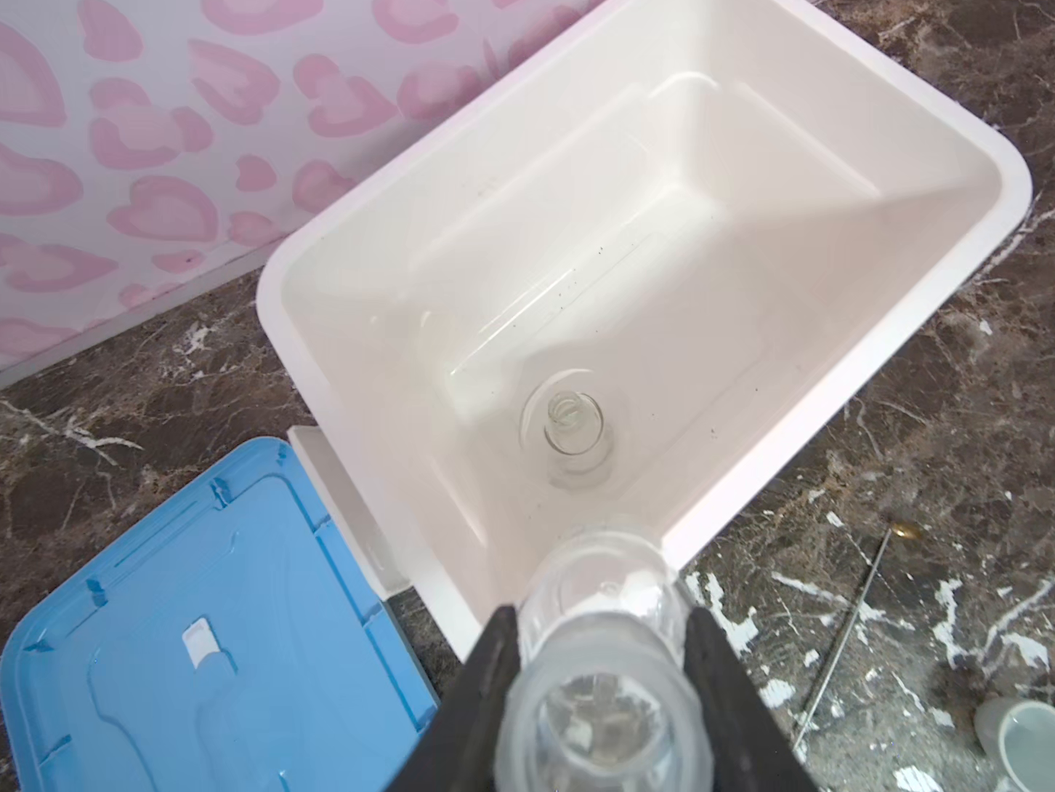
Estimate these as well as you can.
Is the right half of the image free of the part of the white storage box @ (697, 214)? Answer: no
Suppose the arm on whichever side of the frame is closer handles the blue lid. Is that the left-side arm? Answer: yes
